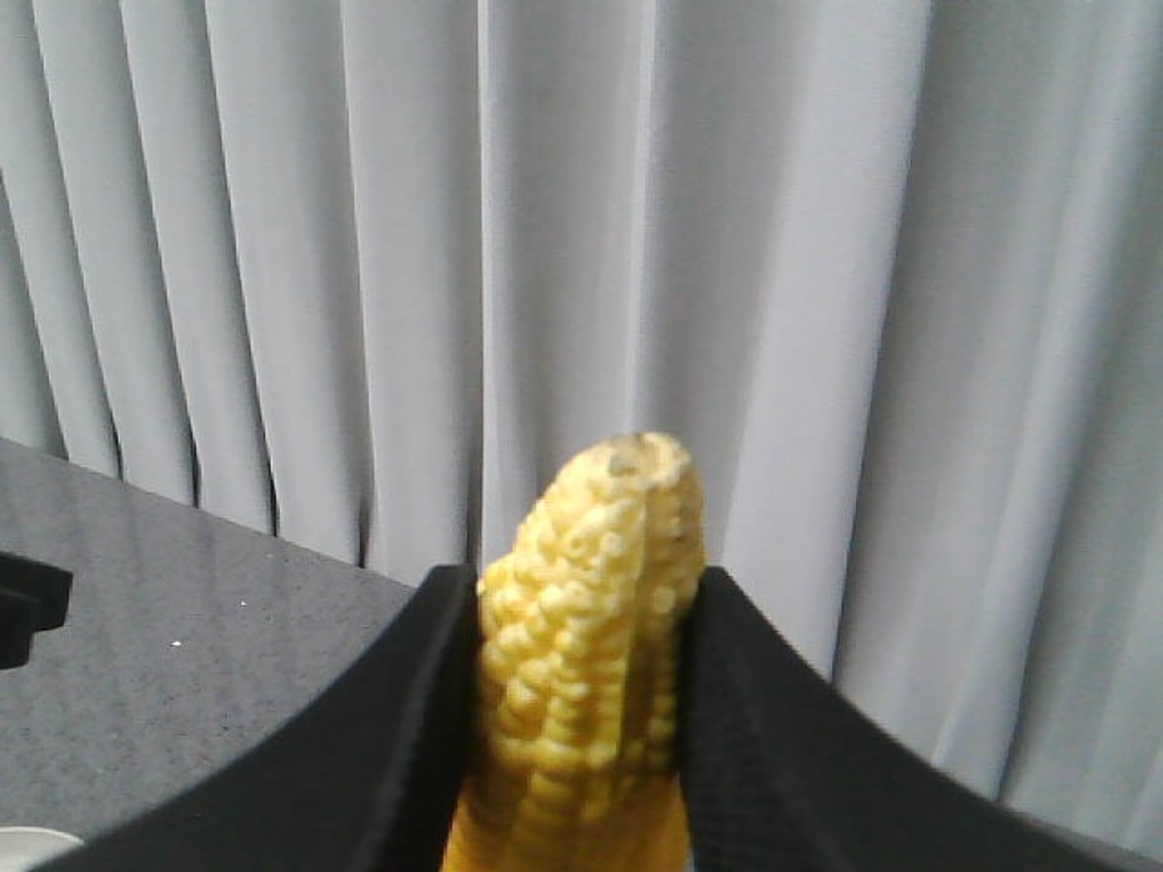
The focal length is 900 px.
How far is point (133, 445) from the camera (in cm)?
107.1
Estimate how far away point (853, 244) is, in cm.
56.8
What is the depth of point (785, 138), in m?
0.58
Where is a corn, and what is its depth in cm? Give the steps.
Position in the image: (571, 785)
Edges: (482, 648), (676, 660)
Apparent size = sqrt((676 - 482)^2 + (660 - 648)^2) = 194 px
Actual size: about 2.0 cm
Distance = focal length * actual size / apparent size = 900 * 2.0 / 194 = 9.3 cm
